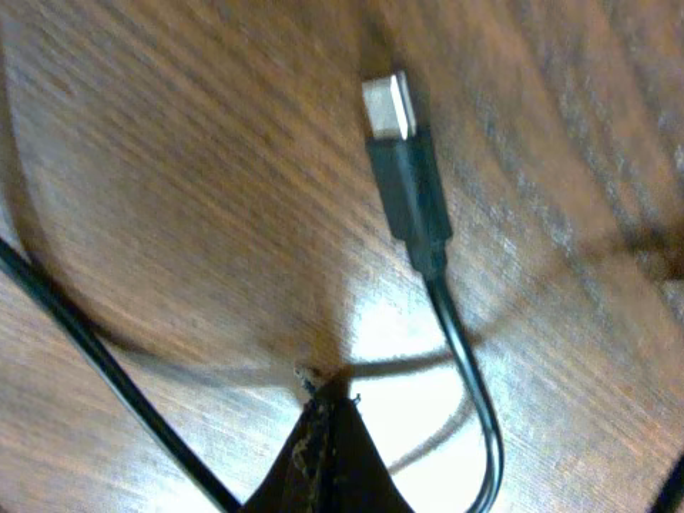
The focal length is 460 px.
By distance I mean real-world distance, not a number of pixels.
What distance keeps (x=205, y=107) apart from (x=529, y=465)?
11.1 cm

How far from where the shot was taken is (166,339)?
0.278ft

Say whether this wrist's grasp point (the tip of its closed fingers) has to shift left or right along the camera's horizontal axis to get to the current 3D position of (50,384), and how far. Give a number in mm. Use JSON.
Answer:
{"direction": "left", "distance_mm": 55}

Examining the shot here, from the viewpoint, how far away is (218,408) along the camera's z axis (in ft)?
0.313

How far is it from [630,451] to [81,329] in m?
0.130

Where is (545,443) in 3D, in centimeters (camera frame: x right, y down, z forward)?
(4.9, 4.5, 11.1)

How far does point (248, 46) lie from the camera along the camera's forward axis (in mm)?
60

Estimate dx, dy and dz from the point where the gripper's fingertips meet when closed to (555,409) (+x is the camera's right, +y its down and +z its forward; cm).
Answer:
(5.0, 0.1, 1.0)

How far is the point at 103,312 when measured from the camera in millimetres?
80

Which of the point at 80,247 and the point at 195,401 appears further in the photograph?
the point at 195,401

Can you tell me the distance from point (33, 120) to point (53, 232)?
0.018 m

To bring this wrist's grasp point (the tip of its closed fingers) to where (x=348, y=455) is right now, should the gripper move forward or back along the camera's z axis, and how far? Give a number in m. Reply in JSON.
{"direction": "back", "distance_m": 0.027}

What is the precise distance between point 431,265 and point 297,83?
36mm

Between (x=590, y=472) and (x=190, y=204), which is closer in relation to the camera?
(x=190, y=204)

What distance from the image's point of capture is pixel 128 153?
0.066 m

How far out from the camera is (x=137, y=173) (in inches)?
2.66

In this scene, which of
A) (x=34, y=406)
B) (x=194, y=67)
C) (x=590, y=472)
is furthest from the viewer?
(x=590, y=472)

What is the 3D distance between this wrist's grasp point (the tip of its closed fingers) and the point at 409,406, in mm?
17

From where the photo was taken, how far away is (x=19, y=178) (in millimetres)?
67

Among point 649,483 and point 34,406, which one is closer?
point 34,406

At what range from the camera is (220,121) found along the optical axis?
6.5cm

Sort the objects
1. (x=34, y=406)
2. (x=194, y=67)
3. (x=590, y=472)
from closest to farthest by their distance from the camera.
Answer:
1. (x=194, y=67)
2. (x=34, y=406)
3. (x=590, y=472)

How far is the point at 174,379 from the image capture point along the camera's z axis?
0.297 ft

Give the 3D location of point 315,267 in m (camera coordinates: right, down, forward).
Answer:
(-0.004, 0.002, 0.079)

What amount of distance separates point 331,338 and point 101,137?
0.166 ft

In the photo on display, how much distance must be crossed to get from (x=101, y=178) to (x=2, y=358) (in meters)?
0.044

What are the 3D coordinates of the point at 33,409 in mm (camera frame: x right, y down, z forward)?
(-62, 31, 92)
